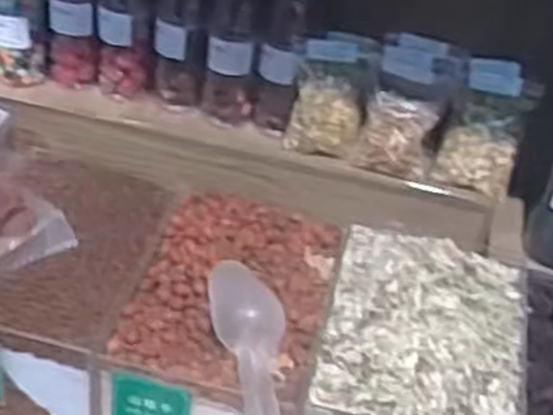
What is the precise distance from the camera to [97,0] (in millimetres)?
1072

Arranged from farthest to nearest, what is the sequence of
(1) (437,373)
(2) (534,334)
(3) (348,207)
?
(3) (348,207) > (2) (534,334) > (1) (437,373)

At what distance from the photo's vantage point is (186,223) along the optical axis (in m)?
1.001

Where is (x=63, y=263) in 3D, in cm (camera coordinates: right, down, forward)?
(-21.8, 5.7, 89.8)

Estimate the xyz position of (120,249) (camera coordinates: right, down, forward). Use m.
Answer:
(-0.165, 0.044, 0.940)

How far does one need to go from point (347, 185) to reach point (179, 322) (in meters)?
0.291

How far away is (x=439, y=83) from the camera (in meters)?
1.011

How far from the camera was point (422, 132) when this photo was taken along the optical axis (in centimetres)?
101.4

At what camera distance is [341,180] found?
3.495 feet

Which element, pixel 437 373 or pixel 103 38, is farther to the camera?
pixel 103 38

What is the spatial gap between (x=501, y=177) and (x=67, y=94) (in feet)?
1.748

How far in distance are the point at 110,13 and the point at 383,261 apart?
438 mm

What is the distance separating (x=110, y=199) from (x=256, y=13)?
0.885 feet

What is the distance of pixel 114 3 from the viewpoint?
3.518 ft

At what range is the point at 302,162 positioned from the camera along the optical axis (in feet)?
3.509

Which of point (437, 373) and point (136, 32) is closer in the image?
point (437, 373)

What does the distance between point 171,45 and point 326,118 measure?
0.674ft

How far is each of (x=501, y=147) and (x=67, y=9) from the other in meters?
0.529

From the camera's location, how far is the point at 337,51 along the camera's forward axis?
101.8 centimetres

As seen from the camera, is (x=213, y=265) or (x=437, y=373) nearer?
(x=437, y=373)

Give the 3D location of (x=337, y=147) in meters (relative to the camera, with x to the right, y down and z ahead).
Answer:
(0.070, -0.069, 1.051)

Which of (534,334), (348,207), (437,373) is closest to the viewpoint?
(437,373)

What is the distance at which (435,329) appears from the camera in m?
0.843
